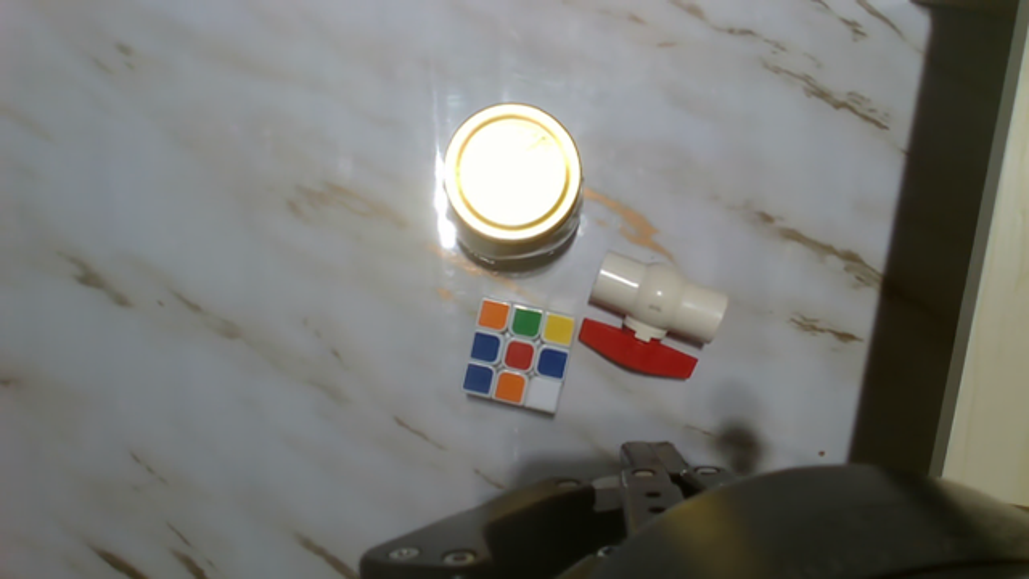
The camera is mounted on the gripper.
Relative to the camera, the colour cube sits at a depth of 15.8 inches.
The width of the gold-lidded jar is 2.7 inches.
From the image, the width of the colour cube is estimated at 2.1 inches.
